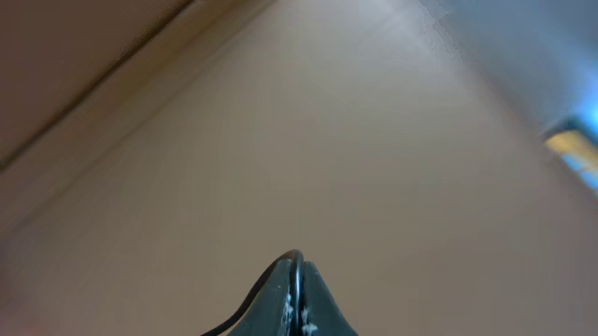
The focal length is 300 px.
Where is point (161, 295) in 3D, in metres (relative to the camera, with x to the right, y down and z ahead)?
(-0.216, 0.198, 0.470)

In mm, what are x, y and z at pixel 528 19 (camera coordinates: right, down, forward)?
(338, -221, 442)

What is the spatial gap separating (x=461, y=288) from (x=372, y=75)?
345 mm

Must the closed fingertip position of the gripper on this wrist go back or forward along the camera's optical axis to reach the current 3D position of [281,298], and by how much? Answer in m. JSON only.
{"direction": "back", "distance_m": 0.027}

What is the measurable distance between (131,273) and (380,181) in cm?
41.5

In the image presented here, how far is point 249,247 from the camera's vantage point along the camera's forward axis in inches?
18.38

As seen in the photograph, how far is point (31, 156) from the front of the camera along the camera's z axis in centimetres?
40.0

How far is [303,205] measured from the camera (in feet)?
1.513

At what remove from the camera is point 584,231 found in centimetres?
43.4

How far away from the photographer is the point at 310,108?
470 mm

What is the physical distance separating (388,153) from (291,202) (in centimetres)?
16.3

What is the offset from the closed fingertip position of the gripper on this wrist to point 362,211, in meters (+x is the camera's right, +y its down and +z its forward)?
(0.095, 0.030, 0.360)

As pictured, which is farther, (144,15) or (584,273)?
(584,273)

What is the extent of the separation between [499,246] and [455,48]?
304 mm

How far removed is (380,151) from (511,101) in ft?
0.681

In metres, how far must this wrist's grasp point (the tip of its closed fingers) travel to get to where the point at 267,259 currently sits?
0.386

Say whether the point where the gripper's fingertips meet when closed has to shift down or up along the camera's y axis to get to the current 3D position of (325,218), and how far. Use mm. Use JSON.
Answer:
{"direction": "down", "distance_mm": 42}

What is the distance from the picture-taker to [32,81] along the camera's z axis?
1.061 feet

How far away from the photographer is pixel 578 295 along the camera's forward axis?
428 millimetres

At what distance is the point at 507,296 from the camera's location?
434 millimetres

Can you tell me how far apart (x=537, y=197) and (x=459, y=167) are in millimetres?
119

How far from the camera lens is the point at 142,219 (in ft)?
1.574

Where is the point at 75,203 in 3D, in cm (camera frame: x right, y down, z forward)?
(-36.5, 5.7, 48.7)

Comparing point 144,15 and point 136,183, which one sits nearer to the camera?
point 144,15

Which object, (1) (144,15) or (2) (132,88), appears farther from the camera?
(2) (132,88)
